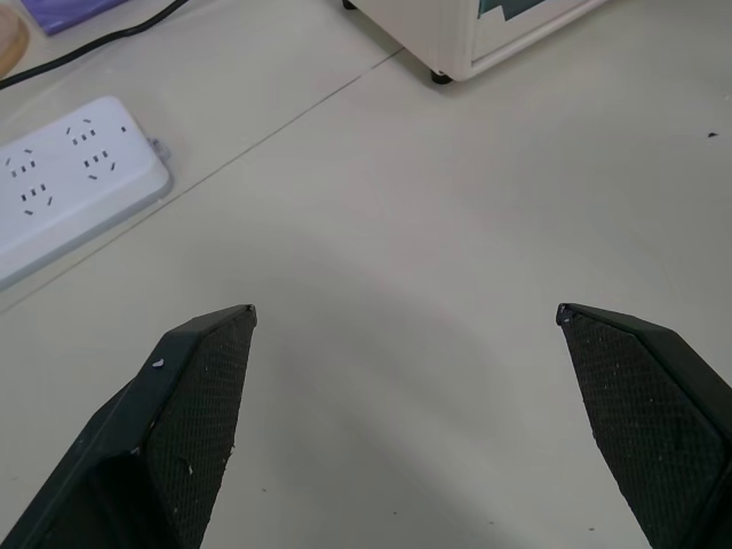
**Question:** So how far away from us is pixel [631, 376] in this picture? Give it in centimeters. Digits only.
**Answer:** 7.6

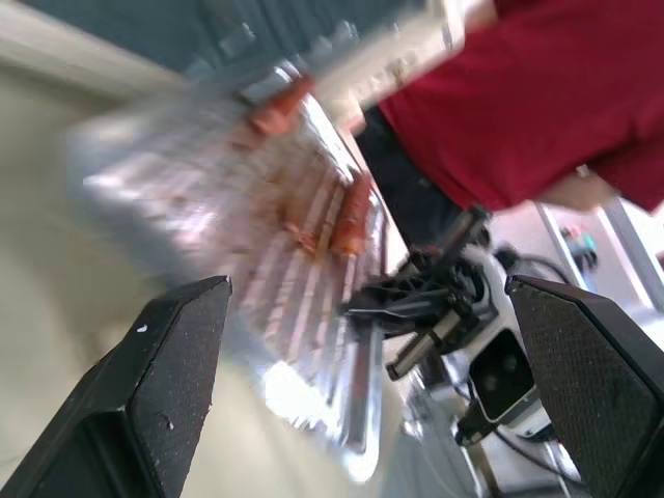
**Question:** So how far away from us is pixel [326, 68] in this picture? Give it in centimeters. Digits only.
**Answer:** 31.7

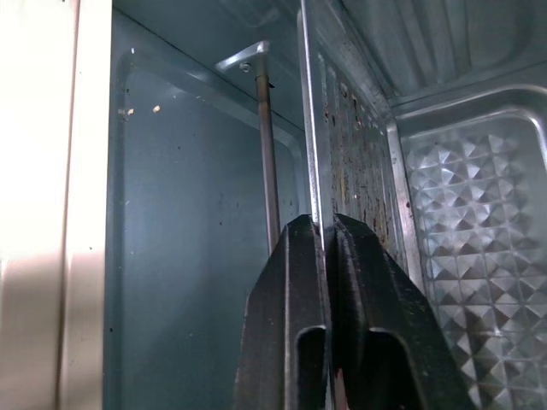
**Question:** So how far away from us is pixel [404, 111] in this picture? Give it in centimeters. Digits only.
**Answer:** 23.2

